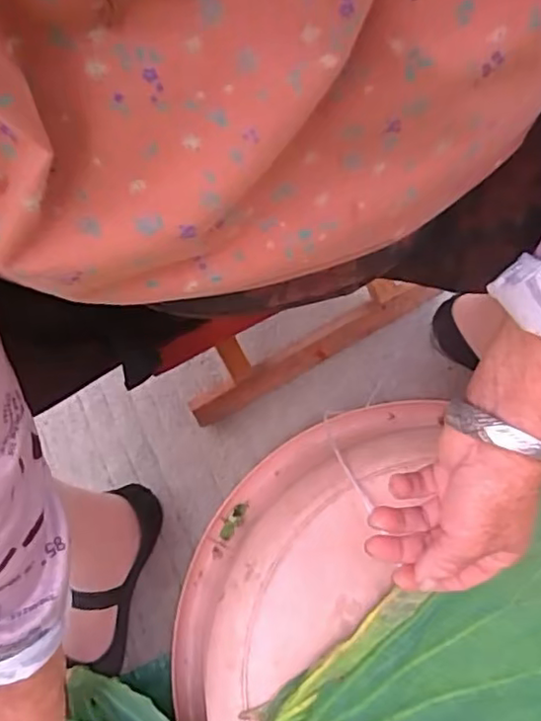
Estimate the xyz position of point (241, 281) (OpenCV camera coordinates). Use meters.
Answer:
(-0.012, -0.034, 0.283)

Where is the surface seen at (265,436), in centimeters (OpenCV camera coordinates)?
(-0.4, 8.2, 66.2)

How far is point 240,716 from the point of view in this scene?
0.41m

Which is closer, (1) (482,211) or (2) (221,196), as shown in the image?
(2) (221,196)

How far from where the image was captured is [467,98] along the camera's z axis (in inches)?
9.34

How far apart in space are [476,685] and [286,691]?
0.427 feet

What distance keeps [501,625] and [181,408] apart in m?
0.40

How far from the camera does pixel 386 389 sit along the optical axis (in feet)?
2.19

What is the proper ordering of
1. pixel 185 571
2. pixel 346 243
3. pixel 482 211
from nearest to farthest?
1. pixel 346 243
2. pixel 482 211
3. pixel 185 571

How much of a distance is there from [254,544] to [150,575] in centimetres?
21.7

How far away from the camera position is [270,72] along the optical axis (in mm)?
217

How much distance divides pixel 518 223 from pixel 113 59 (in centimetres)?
26.2

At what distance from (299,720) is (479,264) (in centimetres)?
33.2

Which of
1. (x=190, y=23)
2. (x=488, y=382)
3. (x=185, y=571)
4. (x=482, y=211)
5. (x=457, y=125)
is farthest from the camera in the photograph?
(x=185, y=571)

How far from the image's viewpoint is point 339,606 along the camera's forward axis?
435 millimetres

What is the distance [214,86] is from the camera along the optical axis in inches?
8.67

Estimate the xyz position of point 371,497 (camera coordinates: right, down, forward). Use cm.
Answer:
(7.6, 10.3, 45.4)

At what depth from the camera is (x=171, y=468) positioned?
0.66 m

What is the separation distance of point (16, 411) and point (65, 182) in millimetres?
142

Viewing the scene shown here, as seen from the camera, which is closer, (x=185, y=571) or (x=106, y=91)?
(x=106, y=91)

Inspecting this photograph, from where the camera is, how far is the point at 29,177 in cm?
21.1

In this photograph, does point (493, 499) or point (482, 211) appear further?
point (482, 211)

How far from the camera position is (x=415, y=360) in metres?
0.68
